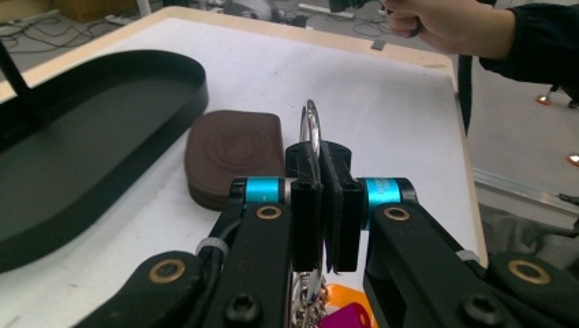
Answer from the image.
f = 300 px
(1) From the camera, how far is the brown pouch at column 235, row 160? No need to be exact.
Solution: 24 centimetres.
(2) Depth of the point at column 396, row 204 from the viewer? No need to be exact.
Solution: 8 centimetres.
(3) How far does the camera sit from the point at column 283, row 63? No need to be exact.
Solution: 44 centimetres.
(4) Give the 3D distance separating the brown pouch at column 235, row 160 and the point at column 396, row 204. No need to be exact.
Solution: 18 centimetres.
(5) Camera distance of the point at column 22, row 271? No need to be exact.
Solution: 20 centimetres.
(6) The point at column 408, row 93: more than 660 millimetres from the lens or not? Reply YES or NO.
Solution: NO.
